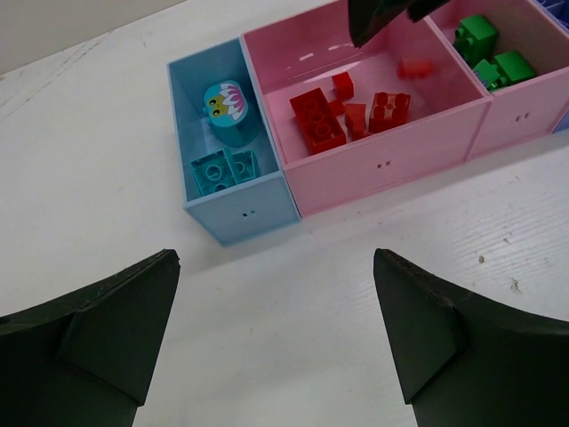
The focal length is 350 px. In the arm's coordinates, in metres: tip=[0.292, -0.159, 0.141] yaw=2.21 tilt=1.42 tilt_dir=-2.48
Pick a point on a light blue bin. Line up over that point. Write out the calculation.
Light blue bin: pixel (255, 206)
Going straight down, the gripper lands at: (315, 326)
Offset right in the picture ≈ -0.034 m
Offset up in the picture ≈ 0.079 m
Picture right, in the arm's axes = (cos(yaw), sin(yaw)) = (cos(2.21), sin(2.21)) = (-0.597, 0.803)
Picture up, in the arm's axes = (-sin(yaw), cos(yaw)) = (-0.803, -0.597)
Move = offset right · picture right + offset up · picture up = -0.034 · (-0.597, 0.803) + 0.079 · (-0.803, -0.597) = (-0.043, -0.074) m
Goal = tip + move = (0.292, -0.159) + (-0.043, -0.074) = (0.249, -0.233) m
Length of the move = √((-0.043)² + (-0.074)²) = 0.086 m
Already lined up (within 0.02 m)? 0.086 ≥ 0.02, so no
